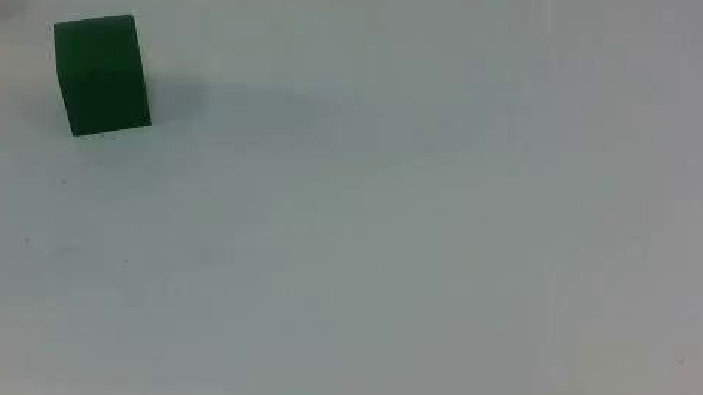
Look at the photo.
To get the green cube located at (97,51) out of the picture by the longest sideways route, do I slide it left or right? Right
Placing a thin print of this photo face down on a lightbox and looking down through the paper, which side would the green cube located at (97,51) appear on: right or left? Right
